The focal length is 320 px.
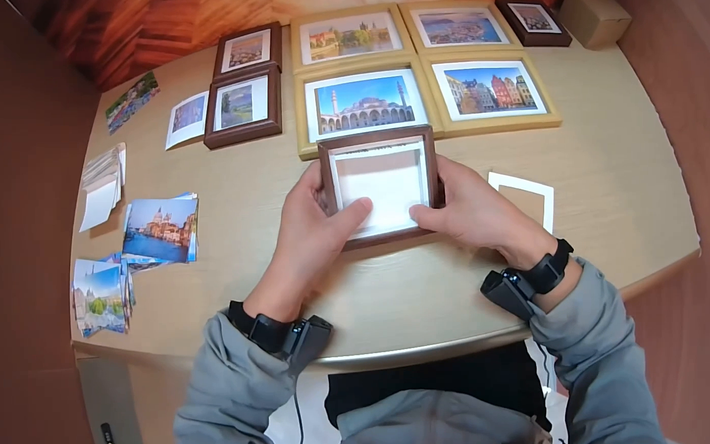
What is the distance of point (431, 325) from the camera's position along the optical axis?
35.0 centimetres

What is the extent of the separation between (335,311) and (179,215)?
26.6 cm

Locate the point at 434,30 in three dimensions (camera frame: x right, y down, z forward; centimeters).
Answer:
(14.0, -32.7, 45.6)

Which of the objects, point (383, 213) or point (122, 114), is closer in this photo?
point (383, 213)

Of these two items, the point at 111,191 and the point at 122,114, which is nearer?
the point at 111,191

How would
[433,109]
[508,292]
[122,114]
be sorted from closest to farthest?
[508,292] → [433,109] → [122,114]

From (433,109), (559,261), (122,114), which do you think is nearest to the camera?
(559,261)

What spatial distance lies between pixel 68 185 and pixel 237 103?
1.358 feet

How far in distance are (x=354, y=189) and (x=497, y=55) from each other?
0.34 metres

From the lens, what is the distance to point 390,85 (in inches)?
17.06

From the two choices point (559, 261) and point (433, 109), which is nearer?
point (559, 261)

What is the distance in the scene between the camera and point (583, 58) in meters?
0.43

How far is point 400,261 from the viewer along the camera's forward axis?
14.72 inches

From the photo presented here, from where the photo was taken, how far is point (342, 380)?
1.773 ft

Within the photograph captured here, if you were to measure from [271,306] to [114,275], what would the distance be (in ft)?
1.03

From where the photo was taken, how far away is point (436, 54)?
0.43 metres

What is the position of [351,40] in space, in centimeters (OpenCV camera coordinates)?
(-0.3, -30.3, 46.3)

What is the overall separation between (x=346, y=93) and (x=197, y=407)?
45.9 centimetres

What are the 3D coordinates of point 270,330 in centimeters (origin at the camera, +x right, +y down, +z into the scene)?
(-8.7, 11.4, 30.5)

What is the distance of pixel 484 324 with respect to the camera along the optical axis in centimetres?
34.1

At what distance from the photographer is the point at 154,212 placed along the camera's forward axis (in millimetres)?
418

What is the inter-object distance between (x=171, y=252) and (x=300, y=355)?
242 mm

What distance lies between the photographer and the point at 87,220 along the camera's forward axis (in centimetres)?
41.5
